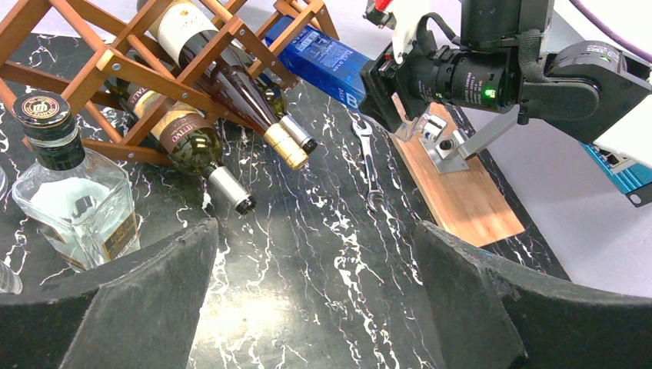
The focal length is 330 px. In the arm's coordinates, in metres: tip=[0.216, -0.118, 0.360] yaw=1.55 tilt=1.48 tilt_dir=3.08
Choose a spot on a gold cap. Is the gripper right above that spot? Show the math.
Gold cap: at (293, 154)
Spot straight below the gripper: (220, 347)
Gap right in the picture ≈ 0.042 m
Gap up in the picture ≈ 0.214 m
Picture right, in the arm's axes = (cos(yaw), sin(yaw)) = (cos(1.55), sin(1.55)) = (0.021, 1.000)
Picture up, in the arm's axes = (-sin(yaw), cos(yaw)) = (-1.000, 0.021)
Move = gap right × picture right + gap up × picture up = 0.042 × (0.021, 1.000) + 0.214 × (-1.000, 0.021) = (-0.213, 0.046) m
New position = tip + move = (0.216, -0.118) + (-0.213, 0.046) = (0.003, -0.072) m
Distance to move = √((-0.213)² + 0.046²) = 0.218 m
Lined up (within 0.02 m)? 0.218 ≥ 0.02, so no
